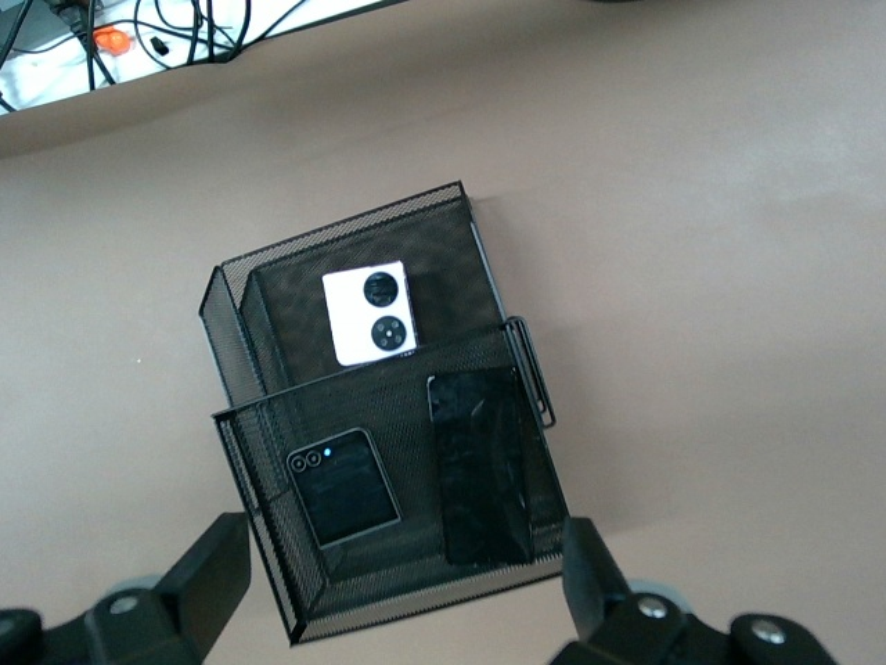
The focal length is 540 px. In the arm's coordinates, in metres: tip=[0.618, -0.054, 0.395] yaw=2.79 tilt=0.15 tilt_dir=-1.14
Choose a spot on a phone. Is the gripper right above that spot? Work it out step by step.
Phone: at (475, 414)
Spot straight below the gripper: (465, 407)
Gap right in the picture ≈ 0.007 m
Gap up in the picture ≈ -0.006 m
Picture right, in the arm's axes = (cos(yaw), sin(yaw)) = (cos(2.79), sin(2.79)) = (-0.939, 0.344)
Picture up, in the arm's axes = (-sin(yaw), cos(yaw)) = (-0.344, -0.939)
Move = gap right · picture right + gap up · picture up = 0.007 · (-0.939, 0.344) + (-0.006) · (-0.344, -0.939) = (-0.005, 0.008) m
Goal = tip + move = (0.618, -0.054) + (-0.005, 0.008) = (0.613, -0.046) m
Distance to move = √((-0.005)² + 0.008²) = 0.009 m
Lined up (within 0.02 m)? 0.009 < 0.02, so yes
